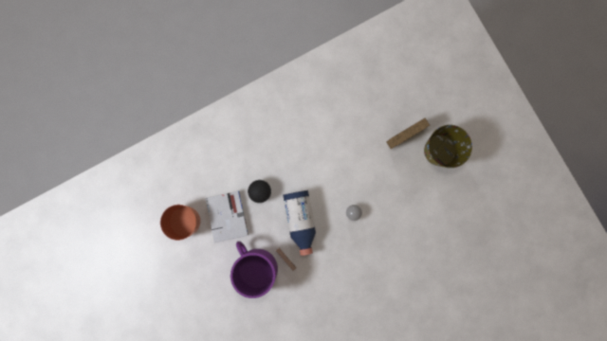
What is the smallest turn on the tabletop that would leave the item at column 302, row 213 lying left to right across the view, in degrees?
80

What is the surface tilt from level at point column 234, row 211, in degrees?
0

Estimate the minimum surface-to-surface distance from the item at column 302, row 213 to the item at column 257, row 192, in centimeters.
2.8

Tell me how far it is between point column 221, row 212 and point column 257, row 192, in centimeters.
10.8

